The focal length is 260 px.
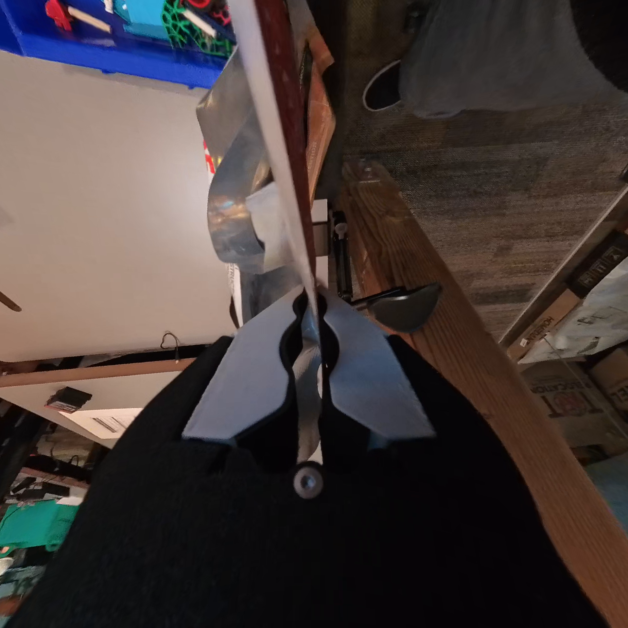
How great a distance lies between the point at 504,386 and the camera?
419 millimetres

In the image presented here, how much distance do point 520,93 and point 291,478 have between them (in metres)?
0.559

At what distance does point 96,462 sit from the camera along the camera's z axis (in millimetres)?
2587

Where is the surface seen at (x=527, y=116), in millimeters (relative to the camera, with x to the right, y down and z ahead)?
(831, -767, 1024)

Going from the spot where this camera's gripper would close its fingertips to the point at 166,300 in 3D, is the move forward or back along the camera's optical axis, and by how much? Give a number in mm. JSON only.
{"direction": "forward", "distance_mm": 354}

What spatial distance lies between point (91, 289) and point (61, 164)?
0.716 feet

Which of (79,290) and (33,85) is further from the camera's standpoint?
(79,290)

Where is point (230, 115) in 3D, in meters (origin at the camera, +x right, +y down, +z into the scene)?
(-0.042, -0.099, 0.132)

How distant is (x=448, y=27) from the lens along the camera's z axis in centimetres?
42.1

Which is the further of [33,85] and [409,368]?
[33,85]

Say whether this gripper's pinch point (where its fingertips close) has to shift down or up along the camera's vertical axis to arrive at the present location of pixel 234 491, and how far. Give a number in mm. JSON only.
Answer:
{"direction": "down", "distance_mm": 49}

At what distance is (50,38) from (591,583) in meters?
0.719

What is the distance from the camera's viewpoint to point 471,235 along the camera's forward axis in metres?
1.404

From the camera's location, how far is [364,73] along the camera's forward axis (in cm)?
89.7

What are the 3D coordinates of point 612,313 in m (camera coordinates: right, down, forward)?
(1.834, -0.003, 1.619)

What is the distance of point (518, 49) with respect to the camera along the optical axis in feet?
1.064

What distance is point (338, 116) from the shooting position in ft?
3.045

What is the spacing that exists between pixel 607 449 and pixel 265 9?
298.5 cm

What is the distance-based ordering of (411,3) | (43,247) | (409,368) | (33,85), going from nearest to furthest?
1. (409,368)
2. (33,85)
3. (43,247)
4. (411,3)

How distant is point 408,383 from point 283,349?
41 mm

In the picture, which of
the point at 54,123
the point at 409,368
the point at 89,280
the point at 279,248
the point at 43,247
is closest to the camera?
the point at 409,368

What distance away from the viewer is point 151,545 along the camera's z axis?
4.3 centimetres

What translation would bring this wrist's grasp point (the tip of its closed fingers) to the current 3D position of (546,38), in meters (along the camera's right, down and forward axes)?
(0.255, -0.288, 0.138)

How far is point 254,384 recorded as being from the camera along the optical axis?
0.077 m

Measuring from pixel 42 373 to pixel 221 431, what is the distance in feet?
2.574

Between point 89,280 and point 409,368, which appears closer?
point 409,368

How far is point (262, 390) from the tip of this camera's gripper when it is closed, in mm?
86
